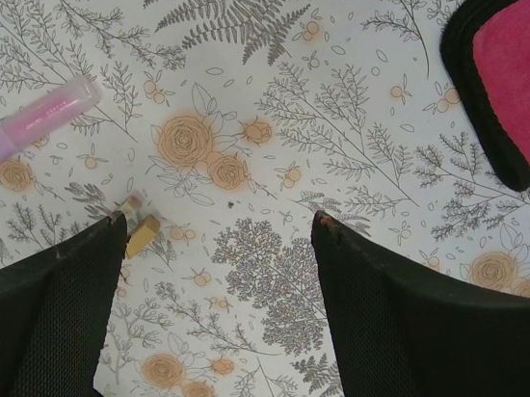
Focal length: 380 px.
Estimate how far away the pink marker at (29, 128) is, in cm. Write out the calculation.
Physical size: about 2.4 cm
Opposite edges: (19, 111), (36, 139)
Apparent size = sqrt((36 - 19)^2 + (139 - 111)^2) = 33 px
Distance from the camera = focal length * physical size / apparent size = 380 * 2.4 / 33 = 27.6 cm
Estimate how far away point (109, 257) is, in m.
0.13
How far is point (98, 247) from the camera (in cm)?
11.6
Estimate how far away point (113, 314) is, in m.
0.34
